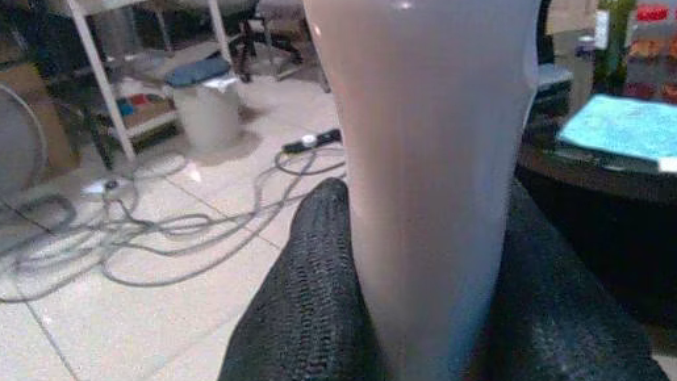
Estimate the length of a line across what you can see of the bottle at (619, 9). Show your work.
Physical size ≈ 6.4 cm
Edge pixels: (598, 7), (634, 12)
Size in pixels = √((634 − 598)² + (12 − 7)²) = 36 px
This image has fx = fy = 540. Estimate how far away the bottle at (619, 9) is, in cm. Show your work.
Distance from the camera = focal length × physical size / size in pixels = 540 × 6.4 / 36 = 96.0 cm
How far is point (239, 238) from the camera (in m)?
1.419
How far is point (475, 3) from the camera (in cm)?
7.0
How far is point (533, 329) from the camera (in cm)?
6.3
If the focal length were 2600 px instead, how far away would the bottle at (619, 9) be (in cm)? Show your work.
Distance from the camera = focal length × physical size / size in pixels = 2600 × 6.4 / 36 = 462.2 cm
